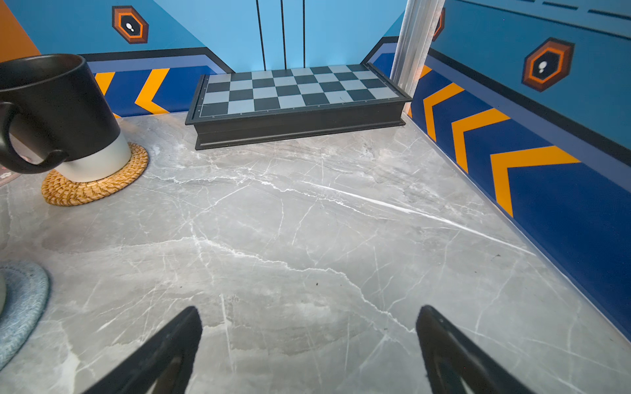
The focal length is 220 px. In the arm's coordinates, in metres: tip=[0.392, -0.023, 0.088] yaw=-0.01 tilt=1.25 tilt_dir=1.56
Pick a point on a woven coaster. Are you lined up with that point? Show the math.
Woven coaster: pixel (62, 192)
Spot straight below the gripper: (306, 358)
Gap right in the image ≈ -0.267 m
Gap up in the image ≈ 0.142 m
Image right, in the arm's axes = (cos(yaw), sin(yaw)) = (cos(-0.01), sin(-0.01)) = (1.000, -0.010)
Image up, in the arm's axes = (-sin(yaw), cos(yaw)) = (0.010, 1.000)
Move = gap right × image right + gap up × image up = -0.267 × (1.000, -0.010) + 0.142 × (0.010, 1.000) = (-0.266, 0.145) m
Target = tip + move = (0.392, -0.023) + (-0.266, 0.145) = (0.126, 0.122) m
Distance to move = √((-0.266)² + 0.145²) = 0.303 m
Lined up (within 0.02 m)? 0.303 ≥ 0.02, so no
